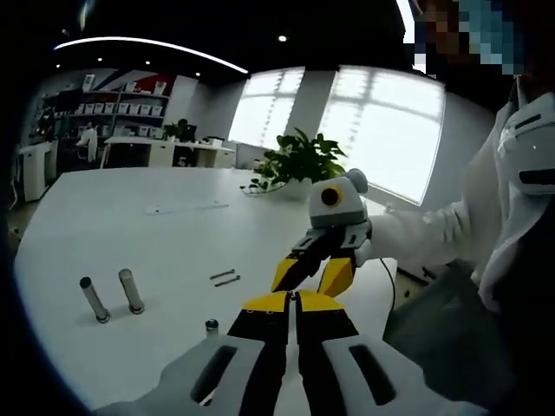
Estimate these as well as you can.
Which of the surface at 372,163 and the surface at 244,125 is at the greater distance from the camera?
the surface at 244,125
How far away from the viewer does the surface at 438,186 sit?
1.71 m
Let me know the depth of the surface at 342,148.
2.44 m
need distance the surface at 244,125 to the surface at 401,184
3.27 m
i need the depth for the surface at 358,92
2.16 m
